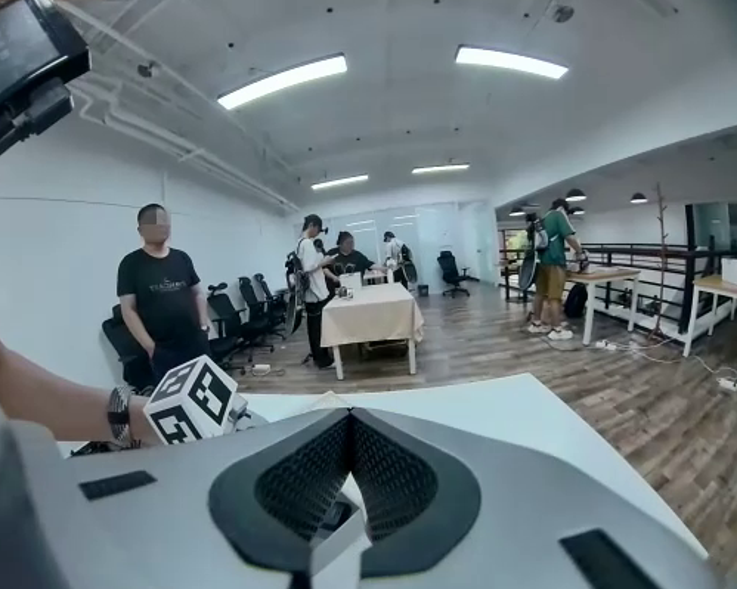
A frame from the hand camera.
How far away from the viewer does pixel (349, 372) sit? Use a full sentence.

The depth of pixel (349, 372) is 222.8 centimeters.

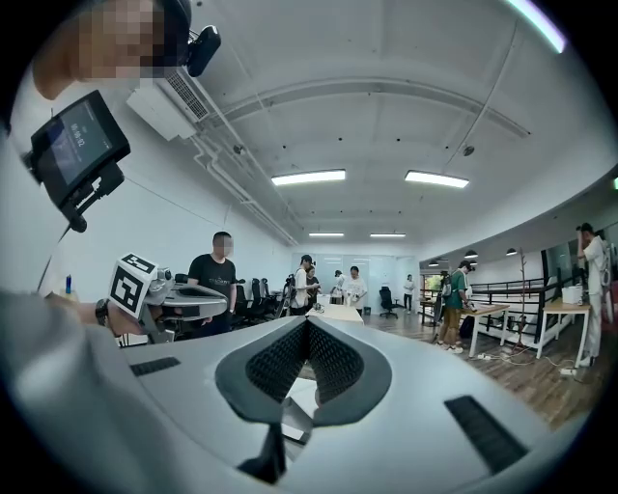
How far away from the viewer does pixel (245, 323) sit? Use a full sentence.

The depth of pixel (245, 323) is 310.1 centimeters.

